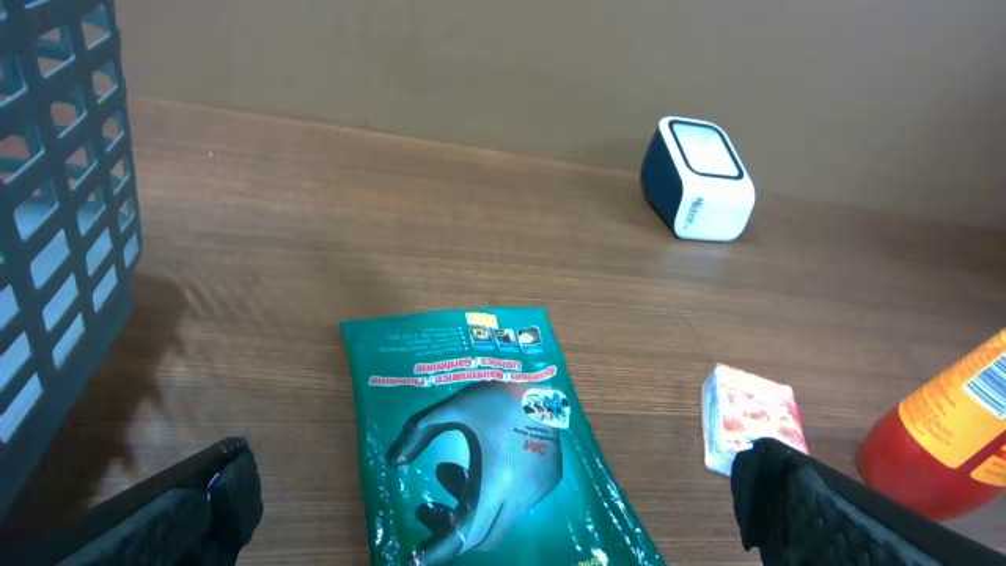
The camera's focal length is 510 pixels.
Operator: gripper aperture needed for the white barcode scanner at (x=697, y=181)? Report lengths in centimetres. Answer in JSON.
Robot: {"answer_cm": 11.7}
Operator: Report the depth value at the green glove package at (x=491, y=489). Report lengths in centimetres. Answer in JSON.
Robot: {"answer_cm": 24.4}
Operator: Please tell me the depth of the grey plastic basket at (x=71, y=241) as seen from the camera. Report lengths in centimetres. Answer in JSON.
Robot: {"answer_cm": 21.3}
